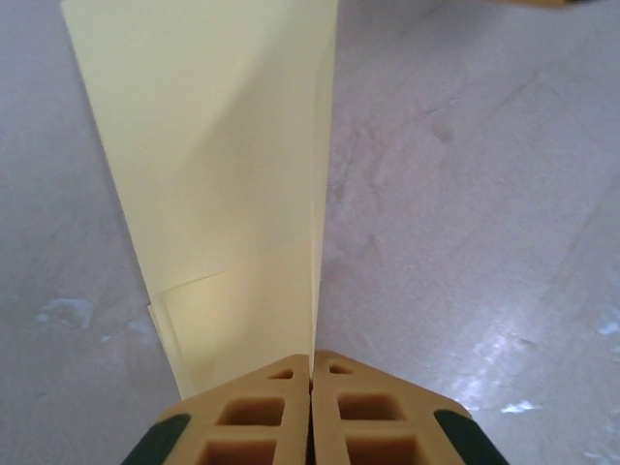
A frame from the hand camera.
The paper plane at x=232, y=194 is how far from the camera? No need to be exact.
Approximately 5 inches.
